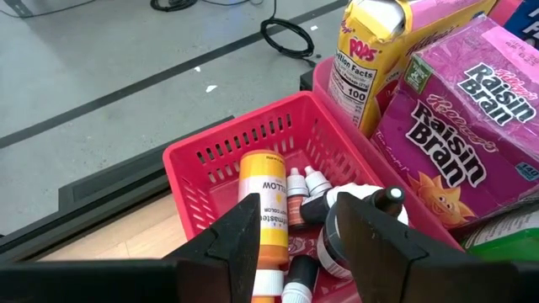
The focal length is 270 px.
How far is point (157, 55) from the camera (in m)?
1.514
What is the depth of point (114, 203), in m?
0.203
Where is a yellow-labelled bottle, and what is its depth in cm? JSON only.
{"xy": [263, 171], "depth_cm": 18.6}
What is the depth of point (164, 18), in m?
1.674
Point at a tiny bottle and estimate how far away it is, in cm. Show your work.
Location: (301, 277)
Edge pixels: (287, 277), (315, 283)
Size in pixels = √((315 - 287)² + (283 - 277)²) = 29 px
Real size ≈ 1.6 cm
Depth = focal length × real size / size in pixels = 270 × 1.6 / 29 = 14.9 cm
